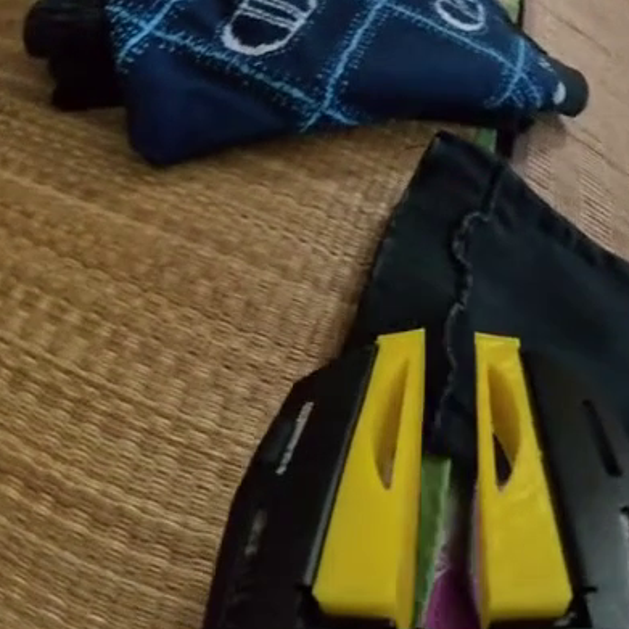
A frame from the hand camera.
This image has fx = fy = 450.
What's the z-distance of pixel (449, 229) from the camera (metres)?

0.314

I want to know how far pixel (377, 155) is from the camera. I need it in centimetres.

35.5

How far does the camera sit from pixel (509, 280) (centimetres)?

31.2

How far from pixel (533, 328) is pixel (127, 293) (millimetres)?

270

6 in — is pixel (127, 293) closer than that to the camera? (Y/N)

N

